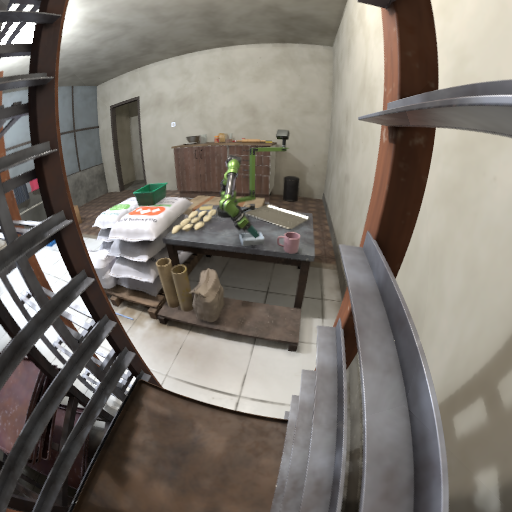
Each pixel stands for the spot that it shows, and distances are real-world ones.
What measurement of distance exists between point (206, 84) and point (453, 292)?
4.057 metres

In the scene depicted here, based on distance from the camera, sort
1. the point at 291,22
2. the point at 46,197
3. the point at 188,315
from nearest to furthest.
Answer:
the point at 46,197, the point at 188,315, the point at 291,22

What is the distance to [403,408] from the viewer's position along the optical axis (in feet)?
0.240

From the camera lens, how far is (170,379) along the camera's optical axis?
95.9 cm

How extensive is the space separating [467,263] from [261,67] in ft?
12.226

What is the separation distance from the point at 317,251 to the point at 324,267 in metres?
0.269

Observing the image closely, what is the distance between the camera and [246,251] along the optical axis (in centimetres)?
116.7

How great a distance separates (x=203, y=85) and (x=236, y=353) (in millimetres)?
3886

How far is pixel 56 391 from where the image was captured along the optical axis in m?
0.238

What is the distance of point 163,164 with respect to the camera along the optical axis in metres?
3.753

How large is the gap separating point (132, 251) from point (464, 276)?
154.3 centimetres

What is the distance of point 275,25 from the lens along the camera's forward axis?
168.9 centimetres

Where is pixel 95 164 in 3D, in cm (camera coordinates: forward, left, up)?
(373.8, 361.8, 206.3)

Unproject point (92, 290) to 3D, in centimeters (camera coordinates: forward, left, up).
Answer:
(36.7, 34.1, -7.2)

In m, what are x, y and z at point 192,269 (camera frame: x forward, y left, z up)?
(1.776, 0.528, -0.112)

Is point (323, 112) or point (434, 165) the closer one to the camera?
point (434, 165)

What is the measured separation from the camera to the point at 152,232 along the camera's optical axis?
3.852ft

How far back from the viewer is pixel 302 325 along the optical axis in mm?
1308

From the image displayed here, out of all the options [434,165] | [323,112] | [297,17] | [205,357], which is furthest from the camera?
[323,112]

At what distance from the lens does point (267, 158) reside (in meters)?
2.839

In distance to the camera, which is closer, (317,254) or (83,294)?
(83,294)

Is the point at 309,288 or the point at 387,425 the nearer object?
the point at 387,425

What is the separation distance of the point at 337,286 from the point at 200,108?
3.489m
